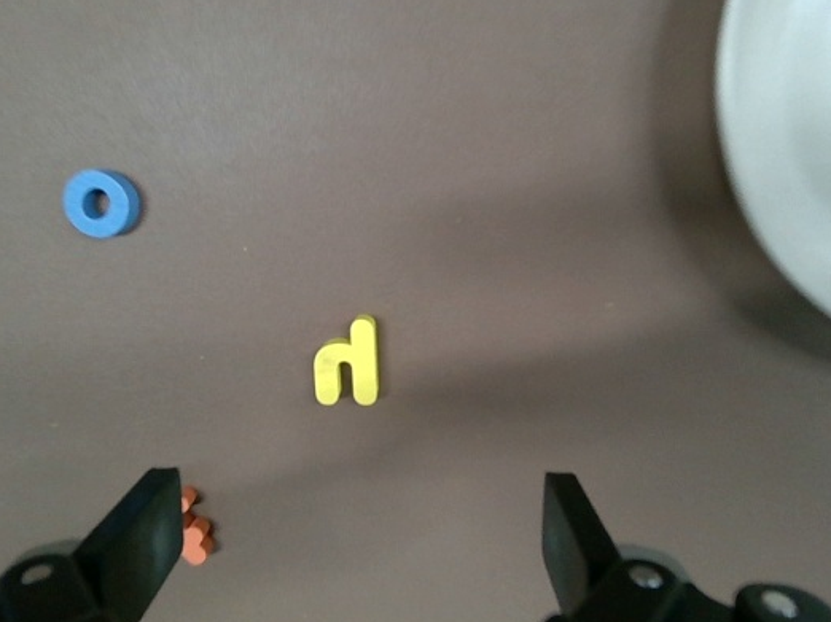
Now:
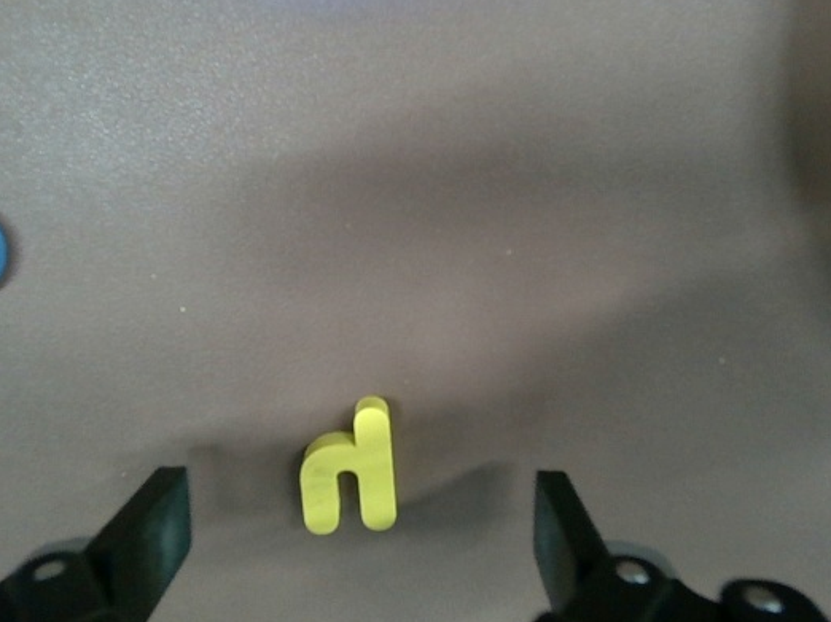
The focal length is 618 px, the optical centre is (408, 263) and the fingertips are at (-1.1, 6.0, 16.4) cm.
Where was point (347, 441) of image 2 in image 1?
[346, 341]
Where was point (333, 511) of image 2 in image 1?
[335, 389]
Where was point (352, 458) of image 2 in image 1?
[348, 354]
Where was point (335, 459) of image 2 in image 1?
[337, 353]
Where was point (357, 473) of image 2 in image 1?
[351, 364]
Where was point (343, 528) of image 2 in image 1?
[341, 401]
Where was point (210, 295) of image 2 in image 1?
[263, 240]
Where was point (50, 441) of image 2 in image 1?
[157, 331]
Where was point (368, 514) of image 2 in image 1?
[358, 393]
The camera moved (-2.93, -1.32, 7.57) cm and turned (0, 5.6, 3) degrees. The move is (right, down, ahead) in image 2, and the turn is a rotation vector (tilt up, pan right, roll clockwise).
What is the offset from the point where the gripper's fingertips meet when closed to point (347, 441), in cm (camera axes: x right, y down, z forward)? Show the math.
Same point in image 1: (346, 341)
Lens distortion: small
With the camera's turn undone = (346, 341) rotated by (0, -5.6, -3) degrees = (288, 347)
Disparity in y = 347 - 441 = -94 px
Pixels from centre = 347 - 263 = 84 px
Depth = (focal length × move down - pixels from centre × move ahead) / disparity = (618 × (-1.32) - 84 × 7.57) / (-94) = (-815.76 - 635.88) / (-94) = -1451.64 / (-94) = 15.4 cm
Right of the camera = (x - centre x) × depth / focal length = (347 - 408) × 15.4 / 618 = -1.5 cm
Down from the camera = (y - centre y) × depth / focal length = (441 - 263) × 15.4 / 618 = 4.4 cm
From the fingertips = (right, down, depth) - fingertips = (-1.5, 4.4, 15.4) - (-1.1, 6.0, 16.4) = (-0.4, -1.6, -1.0) cm
Would the fingertips close on that exact spot? maybe
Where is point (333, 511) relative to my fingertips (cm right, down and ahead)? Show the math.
Same point in image 1: (335, 389)
Lens distortion: small
With the camera's turn undone = (335, 389) rotated by (0, -5.6, -3) degrees = (280, 396)
Disparity in y = 396 - 511 = -115 px
Pixels from centre = 396 - 263 = 133 px
Depth = (focal length × move down - pixels from centre × move ahead) / disparity = (618 × (-1.32) - 133 × 7.57) / (-115) = (-815.76 - 1006.81) / (-115) = -1822.57 / (-115) = 15.8 cm
Right of the camera = (x - centre x) × depth / focal length = (333 - 408) × 15.8 / 618 = -1.9 cm
Down from the camera = (y - centre y) × depth / focal length = (511 - 263) × 15.8 / 618 = 6.3 cm
From the fingertips = (right, down, depth) - fingertips = (-1.9, 6.3, 15.8) - (-1.1, 6.0, 16.4) = (-0.8, 0.3, -0.6) cm
Would the fingertips close on that exact spot? yes
